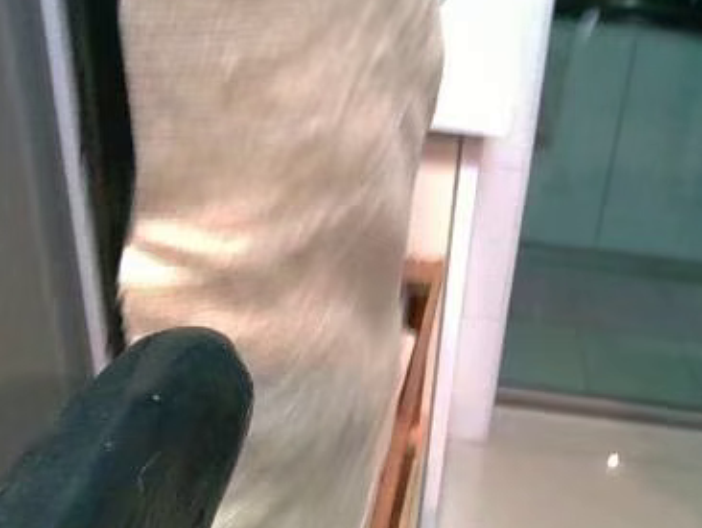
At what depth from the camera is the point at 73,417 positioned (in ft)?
0.252

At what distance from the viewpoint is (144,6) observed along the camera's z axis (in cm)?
16.0

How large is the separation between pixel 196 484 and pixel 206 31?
0.374 feet

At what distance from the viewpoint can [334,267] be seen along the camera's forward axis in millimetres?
248

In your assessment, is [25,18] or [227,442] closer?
[227,442]

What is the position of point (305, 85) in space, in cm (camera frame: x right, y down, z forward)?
(-1.1, -4.7, 21.0)

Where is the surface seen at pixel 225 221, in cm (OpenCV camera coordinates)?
(-2.9, -1.0, 18.8)

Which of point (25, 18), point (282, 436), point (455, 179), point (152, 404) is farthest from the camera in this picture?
point (455, 179)

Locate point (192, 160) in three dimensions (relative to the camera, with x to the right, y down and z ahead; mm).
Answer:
(-34, -23, 178)

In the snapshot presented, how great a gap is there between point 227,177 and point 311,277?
53mm

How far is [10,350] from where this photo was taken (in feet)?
0.629

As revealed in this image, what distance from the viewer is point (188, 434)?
8.1 cm

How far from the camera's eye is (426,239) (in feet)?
2.431

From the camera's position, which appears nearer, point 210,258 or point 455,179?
point 210,258

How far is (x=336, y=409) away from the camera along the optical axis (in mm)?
270

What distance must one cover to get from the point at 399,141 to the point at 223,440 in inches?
9.40

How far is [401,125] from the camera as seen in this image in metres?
0.312

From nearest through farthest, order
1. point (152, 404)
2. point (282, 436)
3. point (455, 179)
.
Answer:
point (152, 404) → point (282, 436) → point (455, 179)

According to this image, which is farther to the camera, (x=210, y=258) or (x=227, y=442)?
(x=210, y=258)

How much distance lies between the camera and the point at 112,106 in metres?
0.172

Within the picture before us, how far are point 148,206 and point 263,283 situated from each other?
3.8 cm

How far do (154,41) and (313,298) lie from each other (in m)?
0.093

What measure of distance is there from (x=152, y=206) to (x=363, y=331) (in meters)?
0.132
